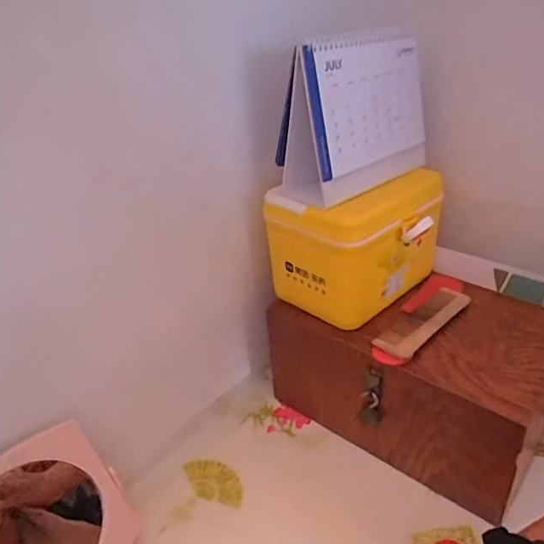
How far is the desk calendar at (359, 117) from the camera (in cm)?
60.2
